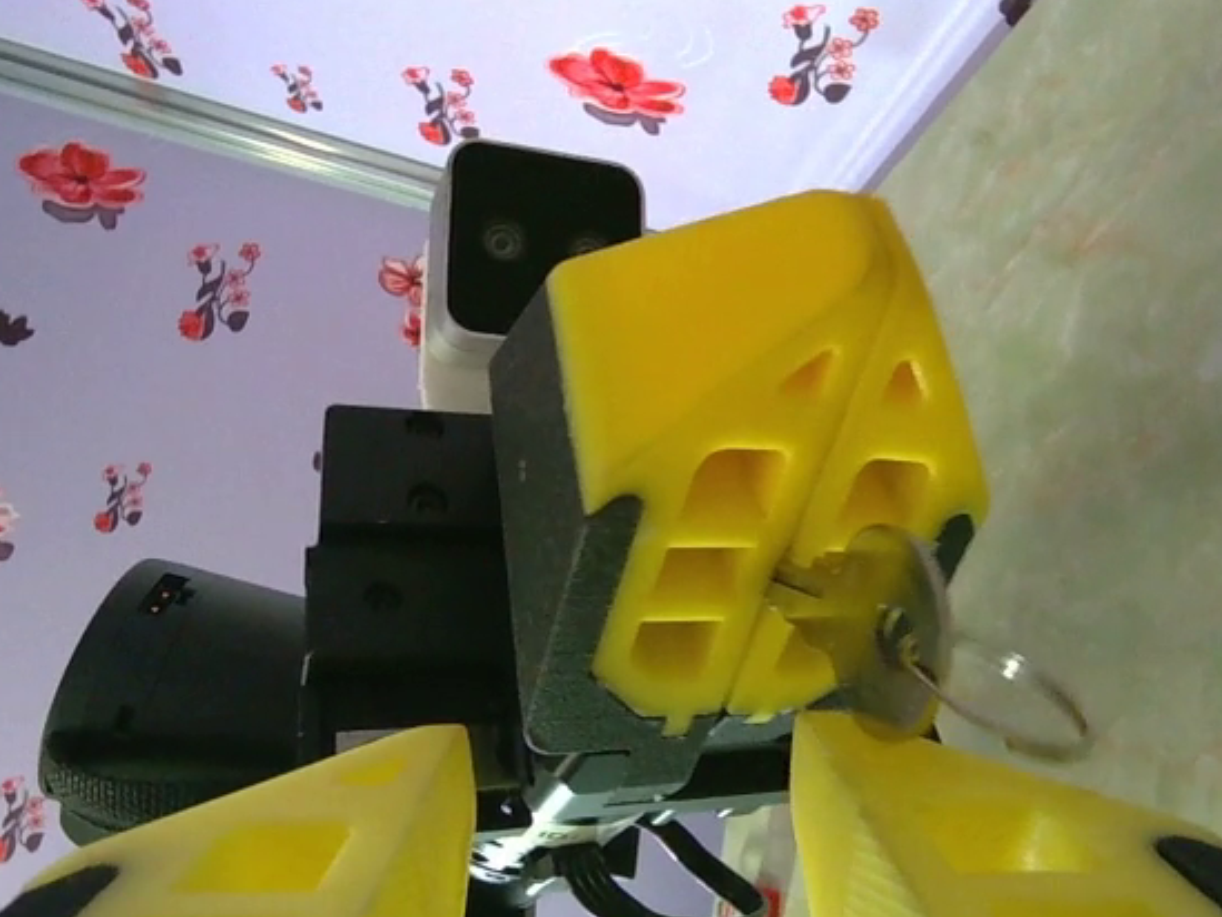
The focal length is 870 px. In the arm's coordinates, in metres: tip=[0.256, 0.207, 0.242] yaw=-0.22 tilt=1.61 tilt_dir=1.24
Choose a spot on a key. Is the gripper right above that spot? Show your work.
Key: pixel (873, 628)
Where the gripper would land: right of the picture
Offset right in the picture ≈ 0.024 m, ignoring height (the point only appears left of the landing spot because of the viewpoint)
Offset up in the picture ≈ -0.004 m
Picture right, in the arm's axes = (cos(yaw), sin(yaw)) = (cos(-0.22), sin(-0.22)) = (0.976, -0.218)
Picture up, in the arm's axes = (-sin(yaw), cos(yaw)) = (0.218, 0.976)
Move = offset right · picture right + offset up · picture up = 0.024 · (0.976, -0.218) + (-0.004) · (0.218, 0.976) = (0.023, -0.009) m
Target = tip + move = (0.256, 0.207) + (0.023, -0.009) = (0.279, 0.198) m
Distance to move = √(0.023² + (-0.009)²) = 0.025 m
Lined up (within 0.02 m)? 0.025 ≥ 0.02, so no
